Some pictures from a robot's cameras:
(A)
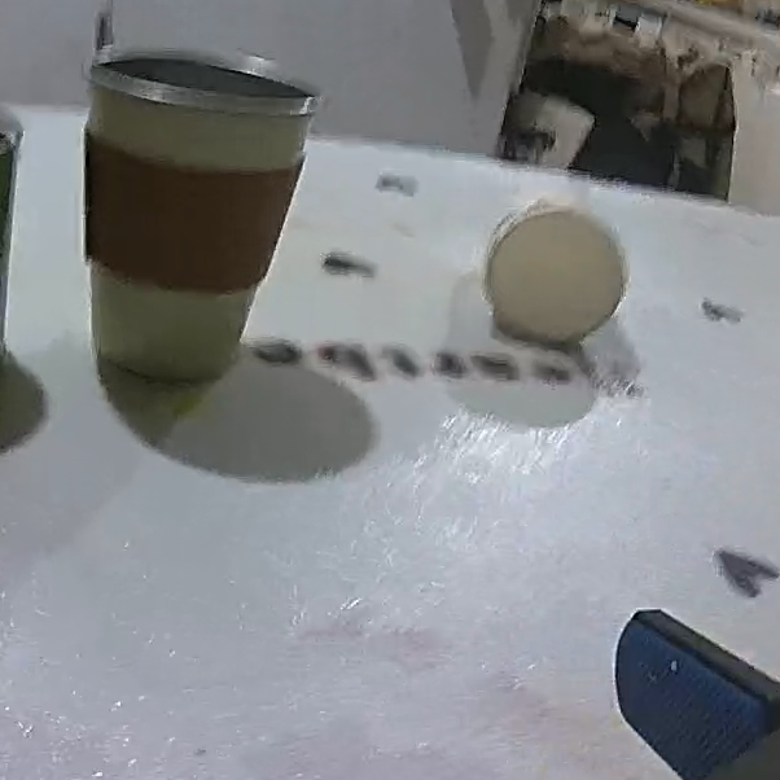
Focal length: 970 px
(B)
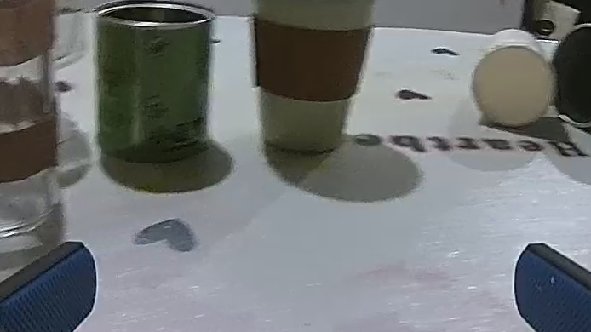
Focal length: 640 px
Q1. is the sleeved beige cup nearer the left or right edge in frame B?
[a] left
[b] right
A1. [b]

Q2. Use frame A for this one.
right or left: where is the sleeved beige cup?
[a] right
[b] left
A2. [b]

